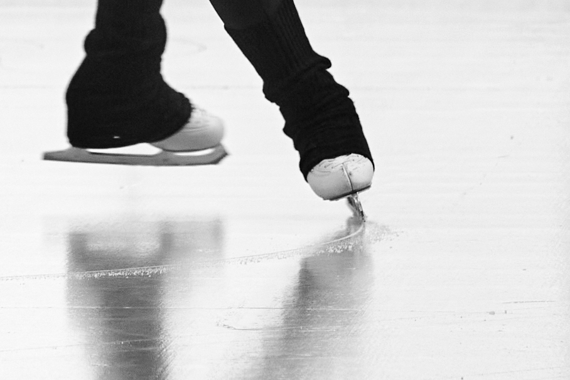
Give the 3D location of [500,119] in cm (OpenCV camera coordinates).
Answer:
(35, -11, 683)

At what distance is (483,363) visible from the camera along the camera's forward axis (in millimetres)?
4387

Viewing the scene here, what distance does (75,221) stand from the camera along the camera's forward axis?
569 centimetres

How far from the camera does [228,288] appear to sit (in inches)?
197

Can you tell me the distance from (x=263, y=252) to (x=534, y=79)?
2150 mm

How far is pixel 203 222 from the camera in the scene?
18.6ft

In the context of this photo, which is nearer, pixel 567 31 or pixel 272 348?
pixel 272 348

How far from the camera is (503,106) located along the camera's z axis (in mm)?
7027

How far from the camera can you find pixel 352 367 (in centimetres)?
436

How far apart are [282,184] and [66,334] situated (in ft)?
5.15

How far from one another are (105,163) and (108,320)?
69.4 inches

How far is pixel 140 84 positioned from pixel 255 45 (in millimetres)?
643

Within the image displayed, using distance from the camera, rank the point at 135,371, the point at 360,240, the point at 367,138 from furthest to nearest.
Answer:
the point at 367,138
the point at 360,240
the point at 135,371

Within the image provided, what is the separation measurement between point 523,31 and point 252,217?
2.78 metres

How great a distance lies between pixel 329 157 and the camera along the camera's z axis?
571 centimetres

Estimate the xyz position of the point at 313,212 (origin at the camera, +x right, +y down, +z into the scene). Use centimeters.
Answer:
(4, 3, 578)

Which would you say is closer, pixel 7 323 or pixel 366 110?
pixel 7 323

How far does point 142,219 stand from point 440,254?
0.60m

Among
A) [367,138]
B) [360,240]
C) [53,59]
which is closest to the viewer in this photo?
[360,240]

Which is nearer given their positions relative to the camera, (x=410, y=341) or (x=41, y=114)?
(x=410, y=341)

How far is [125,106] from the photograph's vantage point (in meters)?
6.51

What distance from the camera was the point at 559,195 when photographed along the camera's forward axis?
5831 millimetres

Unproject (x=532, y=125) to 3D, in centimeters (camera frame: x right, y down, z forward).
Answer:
(40, -10, 675)
